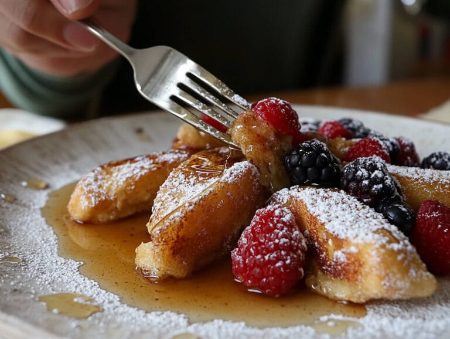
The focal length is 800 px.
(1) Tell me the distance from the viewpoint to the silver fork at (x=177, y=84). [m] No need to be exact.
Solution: Depth: 0.31 m.
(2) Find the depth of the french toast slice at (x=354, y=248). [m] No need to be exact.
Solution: Looks like 0.24 m.
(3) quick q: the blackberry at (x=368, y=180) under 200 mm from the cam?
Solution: no
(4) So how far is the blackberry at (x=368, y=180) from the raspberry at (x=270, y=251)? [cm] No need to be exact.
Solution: Somewhere around 4 cm.
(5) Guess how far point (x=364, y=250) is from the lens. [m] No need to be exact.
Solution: It's 0.24 m away.
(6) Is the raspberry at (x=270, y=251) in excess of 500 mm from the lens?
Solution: no
